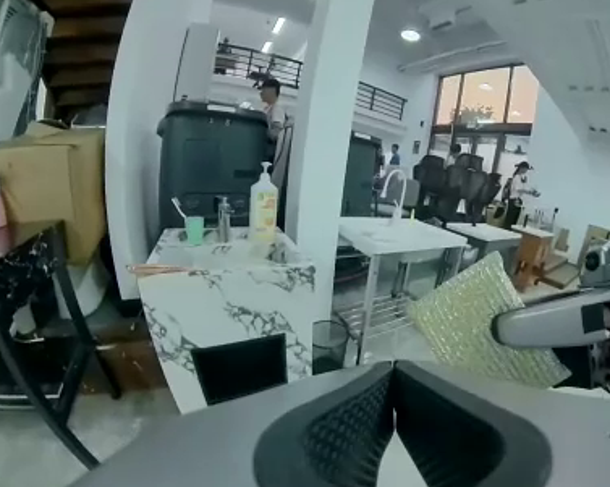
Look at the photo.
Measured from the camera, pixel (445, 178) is 2.46 m away.
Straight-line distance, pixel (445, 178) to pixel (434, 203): 0.32 m.
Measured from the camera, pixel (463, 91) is 5.05 m away.
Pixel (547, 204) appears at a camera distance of 3.58 m.
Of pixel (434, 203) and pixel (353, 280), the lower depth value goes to pixel (353, 280).
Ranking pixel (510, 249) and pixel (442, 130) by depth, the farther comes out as pixel (442, 130).
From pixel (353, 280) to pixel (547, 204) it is 5.25 m.
